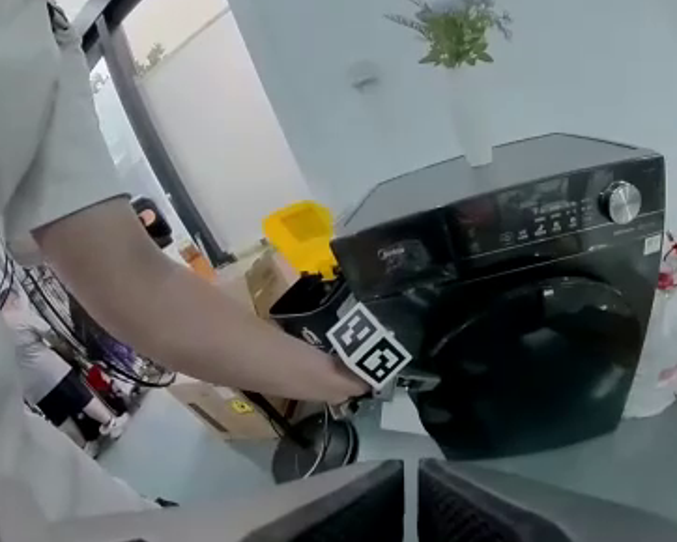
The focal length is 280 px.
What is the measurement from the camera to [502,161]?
520 mm

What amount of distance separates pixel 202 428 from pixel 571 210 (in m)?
1.974

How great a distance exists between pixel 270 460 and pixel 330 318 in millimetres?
722

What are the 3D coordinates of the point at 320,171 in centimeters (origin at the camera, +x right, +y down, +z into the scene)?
(-7.9, -40.3, 116.7)

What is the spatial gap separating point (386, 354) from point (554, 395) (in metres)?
0.522

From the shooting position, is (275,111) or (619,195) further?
(275,111)

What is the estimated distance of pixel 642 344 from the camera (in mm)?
384

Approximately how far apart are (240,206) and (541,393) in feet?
5.576

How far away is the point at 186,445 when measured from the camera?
58.37 inches

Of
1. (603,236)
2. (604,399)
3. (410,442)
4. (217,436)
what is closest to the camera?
(603,236)

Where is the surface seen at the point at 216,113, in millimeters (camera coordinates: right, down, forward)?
(-667, -840, 1467)

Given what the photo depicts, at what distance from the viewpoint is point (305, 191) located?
1517 millimetres

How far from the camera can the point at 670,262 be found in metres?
0.428

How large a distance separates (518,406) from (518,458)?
29.4cm

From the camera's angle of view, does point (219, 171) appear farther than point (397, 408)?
Yes

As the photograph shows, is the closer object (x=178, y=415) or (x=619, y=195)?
(x=619, y=195)

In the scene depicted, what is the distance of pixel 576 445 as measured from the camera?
22.30 inches

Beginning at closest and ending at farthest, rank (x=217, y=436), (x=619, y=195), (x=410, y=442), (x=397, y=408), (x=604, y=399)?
(x=619, y=195), (x=604, y=399), (x=410, y=442), (x=397, y=408), (x=217, y=436)

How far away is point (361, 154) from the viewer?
109.5 centimetres

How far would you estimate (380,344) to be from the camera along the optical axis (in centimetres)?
33.3

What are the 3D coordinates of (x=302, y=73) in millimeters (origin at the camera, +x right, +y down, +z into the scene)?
(-162, -736, 1014)

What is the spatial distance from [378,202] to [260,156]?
1.114m

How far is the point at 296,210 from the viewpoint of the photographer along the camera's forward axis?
120.6cm
